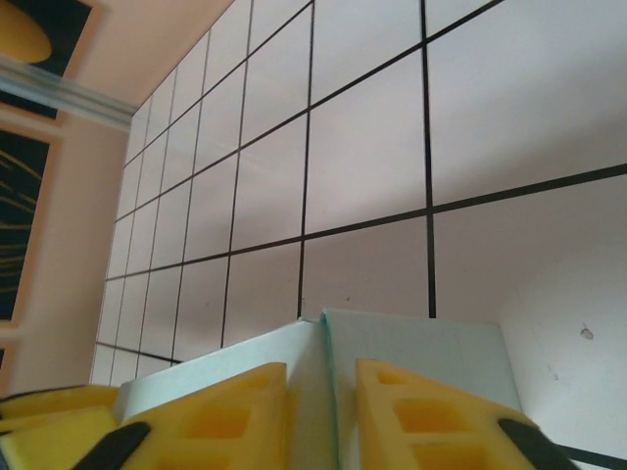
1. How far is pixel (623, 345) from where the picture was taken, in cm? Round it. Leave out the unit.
13
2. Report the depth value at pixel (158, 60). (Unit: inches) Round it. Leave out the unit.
24
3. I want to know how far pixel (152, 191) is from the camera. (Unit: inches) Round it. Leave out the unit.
21
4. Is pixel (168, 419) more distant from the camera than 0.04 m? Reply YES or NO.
YES
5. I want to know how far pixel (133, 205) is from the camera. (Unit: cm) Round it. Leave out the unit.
60
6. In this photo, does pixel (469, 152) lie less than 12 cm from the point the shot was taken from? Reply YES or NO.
NO
